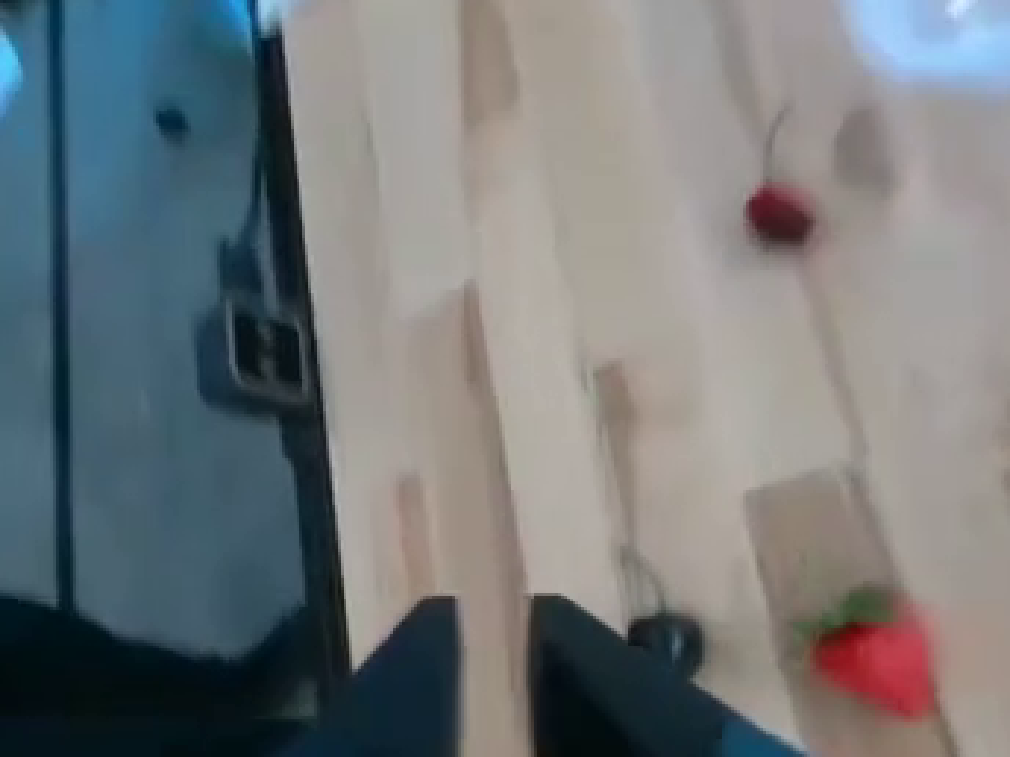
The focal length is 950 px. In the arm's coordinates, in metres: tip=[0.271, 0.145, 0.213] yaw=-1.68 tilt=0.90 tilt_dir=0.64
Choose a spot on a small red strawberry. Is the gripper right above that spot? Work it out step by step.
Small red strawberry: at (867, 635)
Spot straight below the gripper: (935, 686)
Gap right in the image ≈ -0.014 m
Gap up in the image ≈ 0.016 m
Image right, in the arm's axes = (cos(yaw), sin(yaw)) = (cos(-1.68), sin(-1.68)) = (-0.109, -0.994)
Image up, in the arm's axes = (-sin(yaw), cos(yaw)) = (0.994, -0.109)
Move = gap right × image right + gap up × image up = -0.014 × (-0.109, -0.994) + 0.016 × (0.994, -0.109) = (0.017, 0.012) m
Target = tip + move = (0.271, 0.145) + (0.017, 0.012) = (0.288, 0.157) m
Length of the move = √(0.017² + 0.012²) = 0.021 m
Lined up (within 0.02 m)? 0.021 ≥ 0.02, so no
